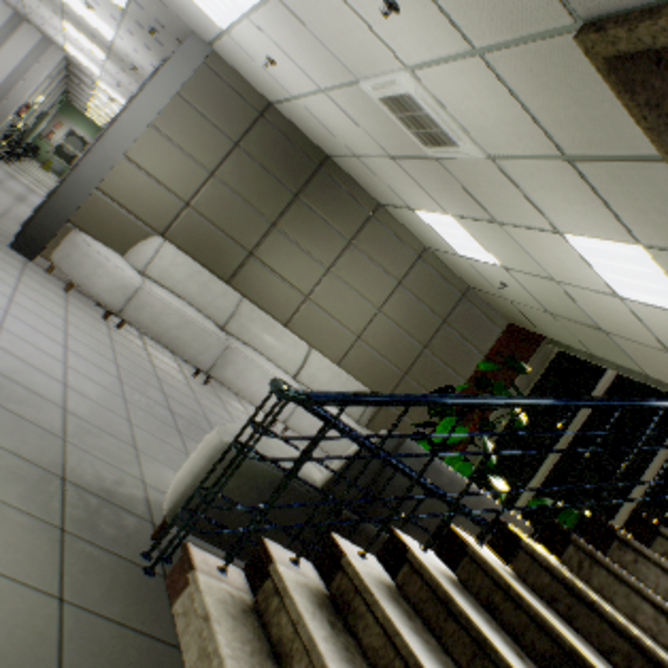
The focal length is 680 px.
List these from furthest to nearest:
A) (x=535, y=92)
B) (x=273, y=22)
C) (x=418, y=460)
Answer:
1. (x=273, y=22)
2. (x=535, y=92)
3. (x=418, y=460)

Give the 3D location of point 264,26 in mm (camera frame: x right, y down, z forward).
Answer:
(-622, -2918, 6395)

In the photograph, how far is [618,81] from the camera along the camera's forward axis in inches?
129

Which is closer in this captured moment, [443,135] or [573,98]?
[573,98]

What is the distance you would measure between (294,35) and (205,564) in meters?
4.74

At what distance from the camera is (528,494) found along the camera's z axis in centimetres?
862

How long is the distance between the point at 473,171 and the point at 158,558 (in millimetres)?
4287

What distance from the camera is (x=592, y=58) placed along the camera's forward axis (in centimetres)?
326

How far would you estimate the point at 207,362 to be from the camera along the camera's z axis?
8.34 m

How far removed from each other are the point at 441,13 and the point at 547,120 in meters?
0.97

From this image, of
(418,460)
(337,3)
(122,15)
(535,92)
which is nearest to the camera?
(418,460)

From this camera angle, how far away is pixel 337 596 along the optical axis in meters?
3.13

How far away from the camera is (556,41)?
11.5 feet

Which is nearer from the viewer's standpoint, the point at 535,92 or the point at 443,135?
the point at 535,92

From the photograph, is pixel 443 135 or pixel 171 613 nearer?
pixel 171 613

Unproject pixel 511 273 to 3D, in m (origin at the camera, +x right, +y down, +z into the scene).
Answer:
(2.20, -0.76, 8.10)

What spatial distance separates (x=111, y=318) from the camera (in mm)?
8390

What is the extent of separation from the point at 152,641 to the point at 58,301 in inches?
206

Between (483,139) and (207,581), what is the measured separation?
12.6ft

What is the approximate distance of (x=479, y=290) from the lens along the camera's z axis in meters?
10.1

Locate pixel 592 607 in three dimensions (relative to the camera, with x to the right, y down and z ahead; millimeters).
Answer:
(1192, 1240, 3058)

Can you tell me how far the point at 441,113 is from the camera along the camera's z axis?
208 inches

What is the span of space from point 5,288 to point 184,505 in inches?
150
